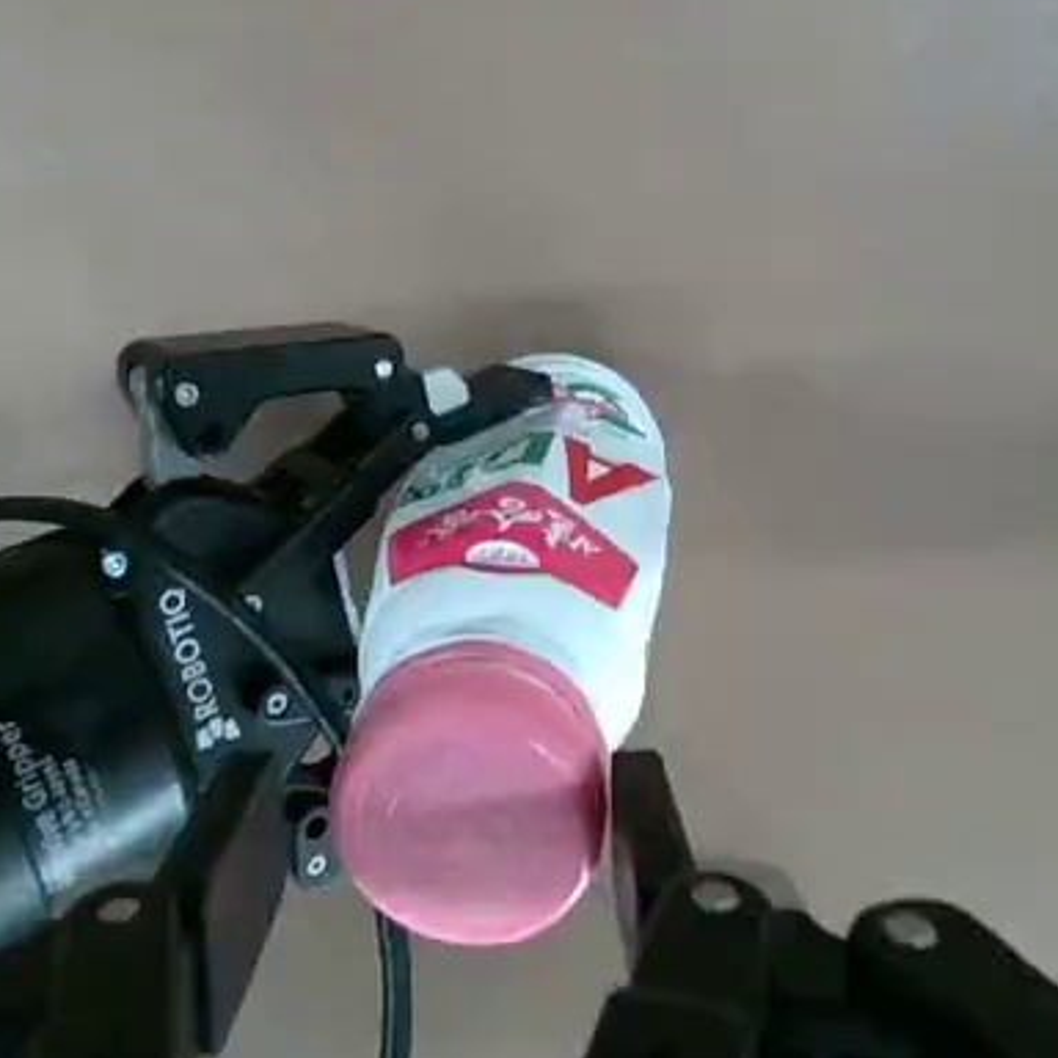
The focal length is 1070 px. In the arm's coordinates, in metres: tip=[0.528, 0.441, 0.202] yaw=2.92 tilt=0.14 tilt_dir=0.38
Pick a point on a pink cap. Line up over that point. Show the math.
Pink cap: at (475, 794)
Where the gripper would land: (452, 791)
Offset right in the image ≈ 0.004 m
Offset up in the image ≈ 0.003 m
Image right, in the arm's axes = (cos(yaw), sin(yaw)) = (cos(2.92), sin(2.92)) = (-0.976, 0.220)
Image up, in the arm's axes = (-sin(yaw), cos(yaw)) = (-0.220, -0.976)
Move = offset right × image right + offset up × image up = 0.004 × (-0.976, 0.220) + 0.003 × (-0.220, -0.976) = (-0.005, -0.002) m
Goal = tip + move = (0.528, 0.441) + (-0.005, -0.002) = (0.523, 0.439) m
Distance to move = √((-0.005)² + (-0.002)²) = 0.005 m
Lined up before moving (within 0.02 m)? 0.005 < 0.02, so yes
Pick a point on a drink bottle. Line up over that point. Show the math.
Drink bottle: at (522, 535)
Where the gripper would land: (452, 791)
Offset right in the image ≈ 0.006 m
Offset up in the image ≈ 0.025 m
Image right, in the arm's axes = (cos(yaw), sin(yaw)) = (cos(2.92), sin(2.92)) = (-0.976, 0.220)
Image up, in the arm's axes = (-sin(yaw), cos(yaw)) = (-0.220, -0.976)
Move = offset right × image right + offset up × image up = 0.006 × (-0.976, 0.220) + 0.025 × (-0.220, -0.976) = (-0.011, -0.023) m
Goal = tip + move = (0.528, 0.441) + (-0.011, -0.023) = (0.517, 0.418) m
Distance to move = √((-0.011)² + (-0.023)²) = 0.025 m
Lined up before moving (within 0.02 m)? 0.025 ≥ 0.02, so no
